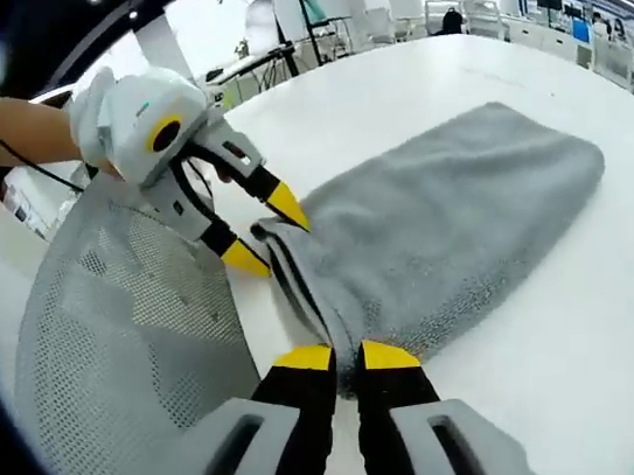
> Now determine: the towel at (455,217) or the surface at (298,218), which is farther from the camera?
I'd go with the surface at (298,218).
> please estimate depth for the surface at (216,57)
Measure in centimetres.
Somewhere near 301.4 cm.
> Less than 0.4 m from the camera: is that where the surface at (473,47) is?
No
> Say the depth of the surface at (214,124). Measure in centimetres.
Somewhere near 17.0 cm.
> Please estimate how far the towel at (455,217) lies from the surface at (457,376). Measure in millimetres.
About 115 mm, straight-line.
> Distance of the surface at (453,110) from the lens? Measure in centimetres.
Depth: 28.2 cm.
